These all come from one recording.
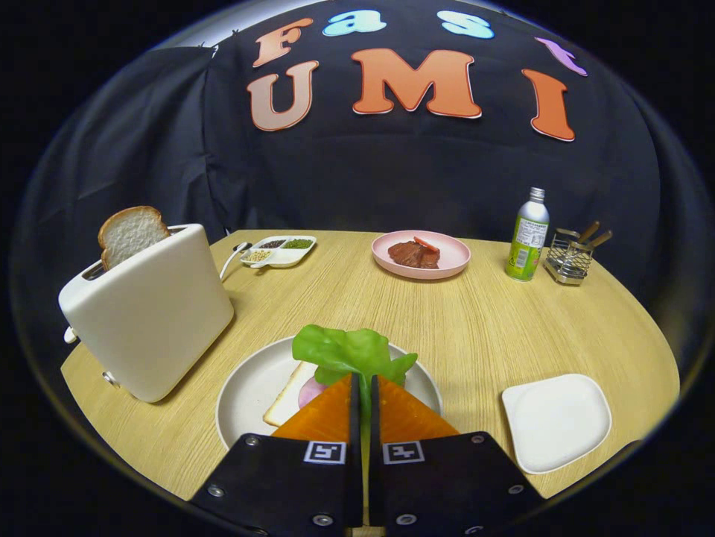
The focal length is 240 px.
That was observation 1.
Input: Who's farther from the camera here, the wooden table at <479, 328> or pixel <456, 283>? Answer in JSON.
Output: {"estimate": "pixel <456, 283>"}
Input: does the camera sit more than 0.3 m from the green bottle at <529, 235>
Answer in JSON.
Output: {"estimate": true}
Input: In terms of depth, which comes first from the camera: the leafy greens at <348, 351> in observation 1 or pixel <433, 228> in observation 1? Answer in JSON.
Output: {"estimate": "leafy greens at <348, 351> in observation 1"}
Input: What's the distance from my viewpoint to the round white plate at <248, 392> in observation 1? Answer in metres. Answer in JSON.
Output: {"estimate_m": 0.187}
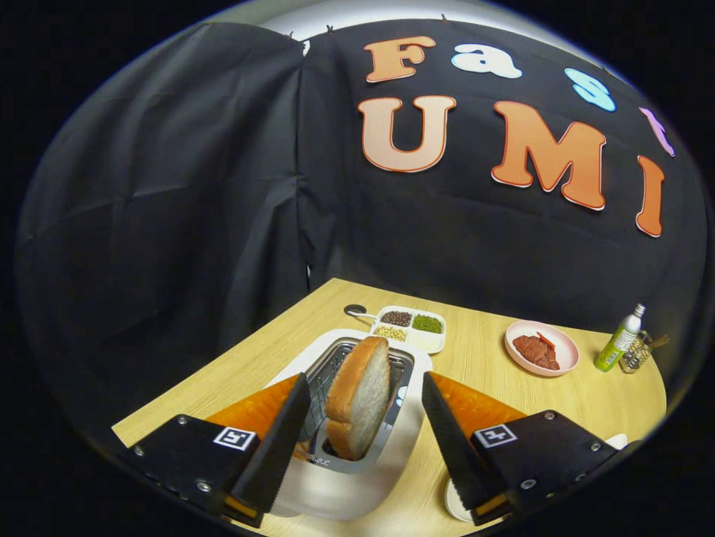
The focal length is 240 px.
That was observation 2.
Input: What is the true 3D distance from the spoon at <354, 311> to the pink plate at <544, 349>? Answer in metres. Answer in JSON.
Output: {"estimate_m": 0.452}
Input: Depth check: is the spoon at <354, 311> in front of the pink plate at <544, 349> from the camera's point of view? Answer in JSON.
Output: {"estimate": false}
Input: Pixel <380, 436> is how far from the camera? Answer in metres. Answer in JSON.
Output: {"estimate_m": 0.125}
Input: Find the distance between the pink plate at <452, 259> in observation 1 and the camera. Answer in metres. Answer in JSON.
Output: {"estimate_m": 0.485}
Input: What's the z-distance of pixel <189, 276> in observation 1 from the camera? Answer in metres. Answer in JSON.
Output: {"estimate_m": 0.228}
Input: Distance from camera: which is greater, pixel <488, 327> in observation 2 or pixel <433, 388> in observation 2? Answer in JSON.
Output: {"estimate": "pixel <488, 327> in observation 2"}
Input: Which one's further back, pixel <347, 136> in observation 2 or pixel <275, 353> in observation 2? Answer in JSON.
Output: {"estimate": "pixel <347, 136> in observation 2"}
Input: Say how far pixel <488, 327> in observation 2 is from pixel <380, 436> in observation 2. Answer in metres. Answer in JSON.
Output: {"estimate_m": 0.506}
